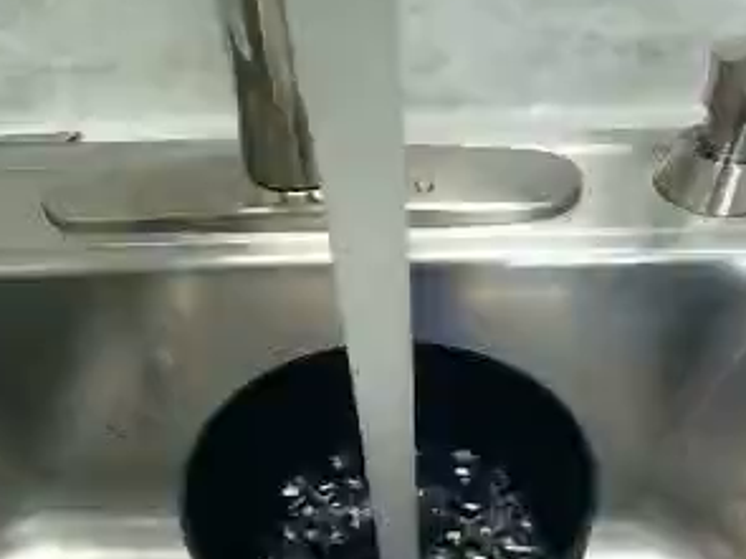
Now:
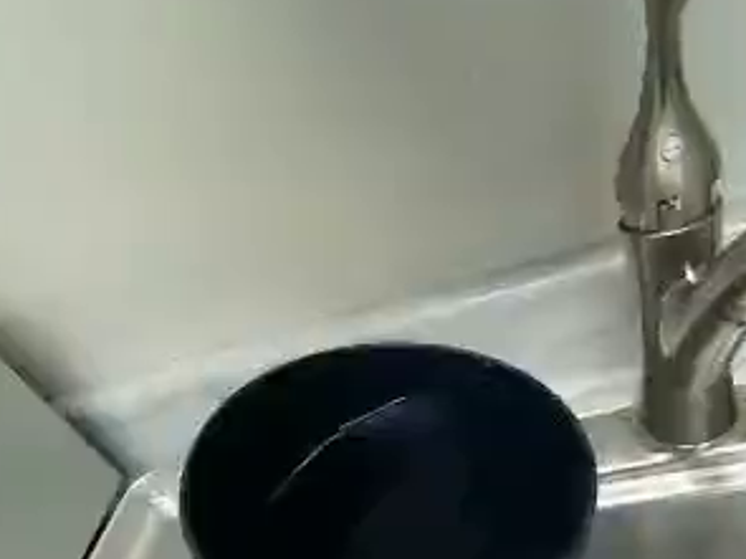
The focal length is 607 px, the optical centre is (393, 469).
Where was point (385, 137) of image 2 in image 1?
out of view
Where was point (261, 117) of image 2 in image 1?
out of view
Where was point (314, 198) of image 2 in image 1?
out of view
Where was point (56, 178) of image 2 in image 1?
out of view
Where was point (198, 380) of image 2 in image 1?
out of view
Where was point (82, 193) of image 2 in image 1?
out of view
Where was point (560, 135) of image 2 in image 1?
out of view
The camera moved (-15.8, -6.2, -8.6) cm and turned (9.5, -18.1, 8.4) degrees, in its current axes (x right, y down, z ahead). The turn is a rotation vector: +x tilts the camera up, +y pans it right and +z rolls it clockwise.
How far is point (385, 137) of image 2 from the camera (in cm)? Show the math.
Same point in image 1: out of view, so can't triangulate
Depth by eye: about 39.5 cm
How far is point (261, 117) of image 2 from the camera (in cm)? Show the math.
Same point in image 1: out of view, so can't triangulate
Depth by eye: about 39.4 cm
